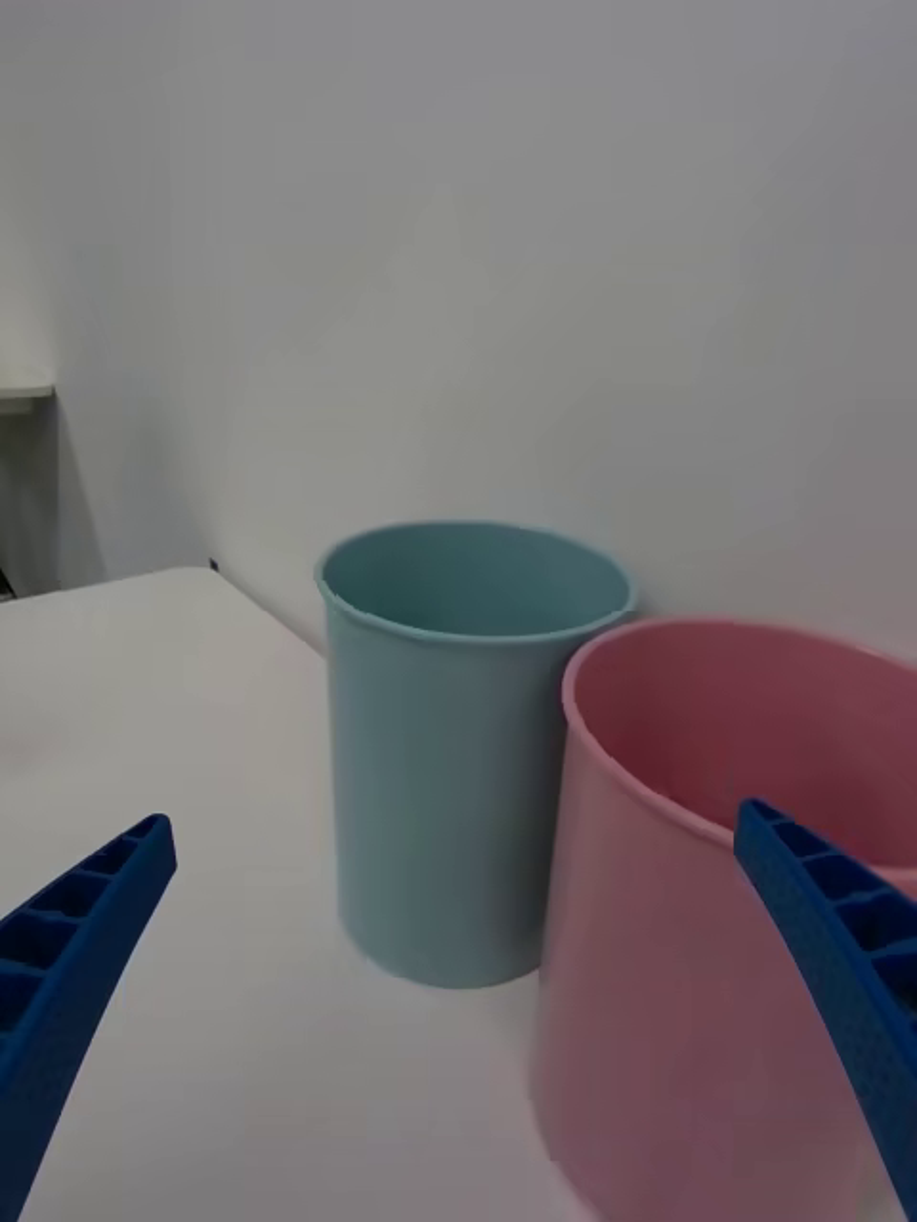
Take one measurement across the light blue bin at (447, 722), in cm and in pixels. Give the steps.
True size ≈ 26.6 cm
Edges: (475, 522), (475, 986)
Size in the image = 986 - 522 = 464 px
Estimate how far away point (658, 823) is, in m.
0.228
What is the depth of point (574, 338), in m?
0.420
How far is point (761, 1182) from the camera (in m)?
0.274
